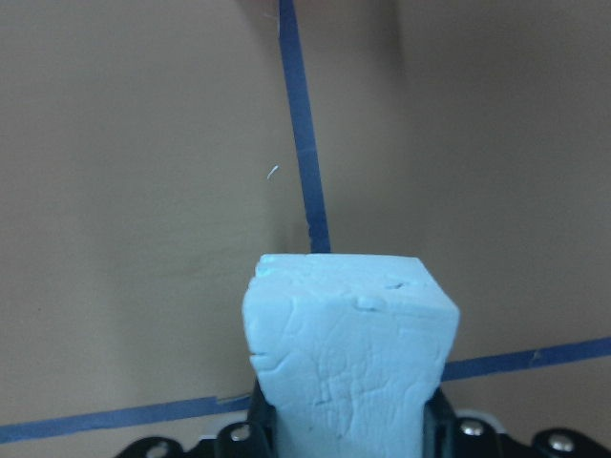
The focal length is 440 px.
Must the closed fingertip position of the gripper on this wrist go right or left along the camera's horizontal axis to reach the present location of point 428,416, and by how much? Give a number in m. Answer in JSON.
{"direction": "right", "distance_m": 0.022}

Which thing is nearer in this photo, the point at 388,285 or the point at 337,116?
the point at 388,285

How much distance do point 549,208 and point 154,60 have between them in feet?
0.736

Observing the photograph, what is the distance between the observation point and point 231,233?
0.791ft

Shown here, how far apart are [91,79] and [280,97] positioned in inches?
3.94

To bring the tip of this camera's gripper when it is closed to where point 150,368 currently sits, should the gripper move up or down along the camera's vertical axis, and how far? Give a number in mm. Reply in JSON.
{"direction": "down", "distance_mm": 20}

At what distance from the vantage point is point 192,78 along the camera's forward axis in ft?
0.764

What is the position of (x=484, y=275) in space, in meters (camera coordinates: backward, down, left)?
(-0.242, 0.024, -0.096)

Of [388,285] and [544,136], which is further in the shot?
[544,136]

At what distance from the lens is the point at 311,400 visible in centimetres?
12.9

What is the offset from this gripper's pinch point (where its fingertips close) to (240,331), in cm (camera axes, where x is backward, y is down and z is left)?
(-8.6, -0.1, 5.0)

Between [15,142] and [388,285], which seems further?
[15,142]

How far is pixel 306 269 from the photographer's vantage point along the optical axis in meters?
0.149

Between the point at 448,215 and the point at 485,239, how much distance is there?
0.081 ft

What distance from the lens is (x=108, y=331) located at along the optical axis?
0.247 metres

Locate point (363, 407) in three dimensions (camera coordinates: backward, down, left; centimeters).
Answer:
(-12.9, 5.2, -1.6)

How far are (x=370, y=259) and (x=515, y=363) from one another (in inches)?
5.45

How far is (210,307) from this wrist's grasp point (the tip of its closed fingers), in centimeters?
10.9

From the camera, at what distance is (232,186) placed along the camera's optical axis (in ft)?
0.783

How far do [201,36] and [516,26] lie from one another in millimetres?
163

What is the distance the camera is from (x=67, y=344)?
0.247 metres

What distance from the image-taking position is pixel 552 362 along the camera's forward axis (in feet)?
0.808

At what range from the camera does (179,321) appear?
0.806 ft

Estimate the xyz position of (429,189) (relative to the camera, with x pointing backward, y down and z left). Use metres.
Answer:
(-0.238, -0.022, -0.065)

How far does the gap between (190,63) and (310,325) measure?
0.169 meters
